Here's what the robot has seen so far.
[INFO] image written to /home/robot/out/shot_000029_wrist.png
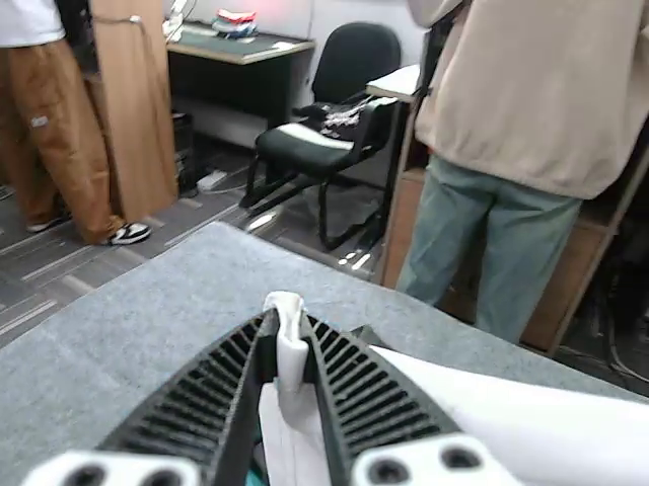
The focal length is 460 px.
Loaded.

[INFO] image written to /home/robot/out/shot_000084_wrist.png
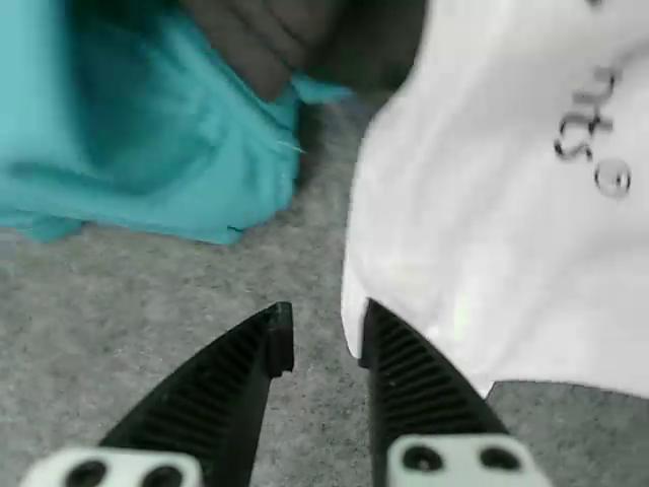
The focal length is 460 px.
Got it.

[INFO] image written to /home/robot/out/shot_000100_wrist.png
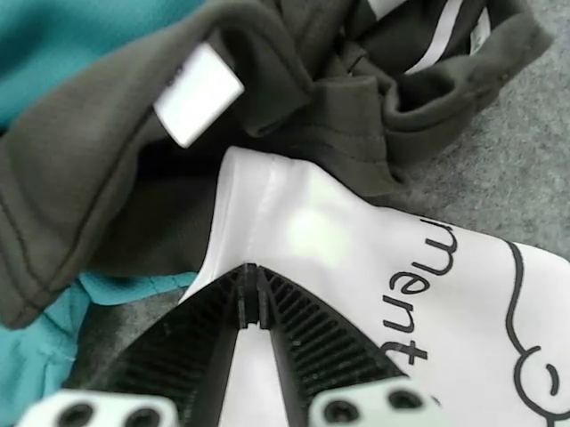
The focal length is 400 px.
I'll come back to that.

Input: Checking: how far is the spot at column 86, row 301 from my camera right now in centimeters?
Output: ~13 cm.
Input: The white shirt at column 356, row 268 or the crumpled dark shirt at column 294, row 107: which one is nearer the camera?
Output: The crumpled dark shirt.
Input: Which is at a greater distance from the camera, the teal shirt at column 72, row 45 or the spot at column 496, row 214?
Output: The spot at column 496, row 214.
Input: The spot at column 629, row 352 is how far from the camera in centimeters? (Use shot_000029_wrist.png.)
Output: ~156 cm.
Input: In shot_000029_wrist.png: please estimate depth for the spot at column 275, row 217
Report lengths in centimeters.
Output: ~212 cm.
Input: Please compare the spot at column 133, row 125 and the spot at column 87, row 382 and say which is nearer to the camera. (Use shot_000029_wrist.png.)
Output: The spot at column 87, row 382.
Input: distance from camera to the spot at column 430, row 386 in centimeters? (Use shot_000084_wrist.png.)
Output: ~9 cm.
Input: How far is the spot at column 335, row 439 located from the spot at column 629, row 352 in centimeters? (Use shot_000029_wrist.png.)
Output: ~186 cm.
